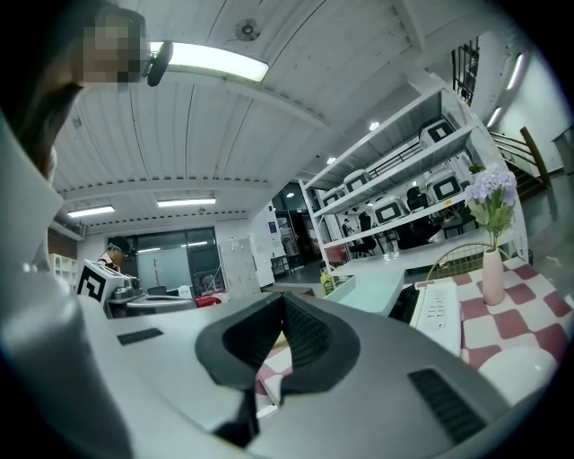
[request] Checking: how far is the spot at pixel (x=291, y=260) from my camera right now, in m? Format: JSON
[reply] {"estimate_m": 5.39}
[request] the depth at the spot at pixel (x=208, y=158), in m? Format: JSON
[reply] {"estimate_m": 2.05}
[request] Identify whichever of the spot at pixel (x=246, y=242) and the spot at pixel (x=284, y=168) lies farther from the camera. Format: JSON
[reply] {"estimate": "spot at pixel (x=246, y=242)"}
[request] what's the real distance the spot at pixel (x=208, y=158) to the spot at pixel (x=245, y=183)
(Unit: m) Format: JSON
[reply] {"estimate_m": 1.10}
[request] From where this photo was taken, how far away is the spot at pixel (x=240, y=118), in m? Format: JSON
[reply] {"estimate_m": 1.56}
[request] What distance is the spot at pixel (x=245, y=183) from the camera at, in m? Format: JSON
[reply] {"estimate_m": 3.06}
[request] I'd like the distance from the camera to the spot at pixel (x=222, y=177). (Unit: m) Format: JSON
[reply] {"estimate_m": 2.71}
